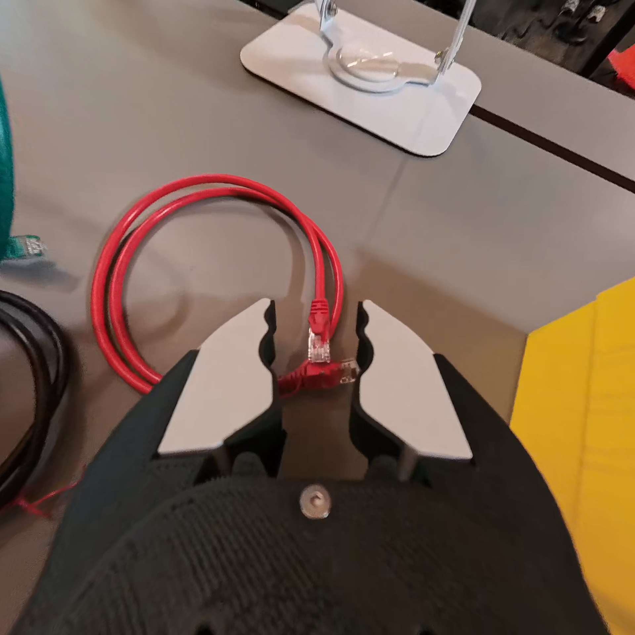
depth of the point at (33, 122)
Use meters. Roughly 0.208 m
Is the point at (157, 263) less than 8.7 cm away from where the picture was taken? No
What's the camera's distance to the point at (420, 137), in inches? Roughly 9.9 in
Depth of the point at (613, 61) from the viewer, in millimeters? Roughly 1731 mm
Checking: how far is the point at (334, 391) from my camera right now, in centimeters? Roughly 16.1 cm
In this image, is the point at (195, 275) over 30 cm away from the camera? No
